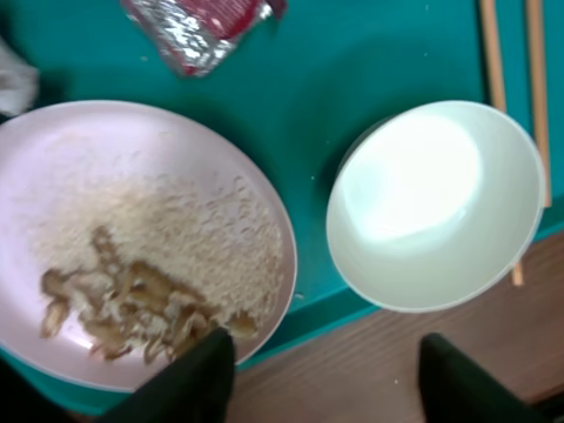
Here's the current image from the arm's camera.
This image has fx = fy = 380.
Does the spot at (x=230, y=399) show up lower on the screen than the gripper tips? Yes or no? Yes.
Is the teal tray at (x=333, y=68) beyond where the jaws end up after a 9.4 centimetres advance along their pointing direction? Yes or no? Yes.
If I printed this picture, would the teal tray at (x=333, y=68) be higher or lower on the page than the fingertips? Higher.
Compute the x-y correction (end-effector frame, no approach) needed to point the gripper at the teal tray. 0.3 centimetres right and 5.1 centimetres up.
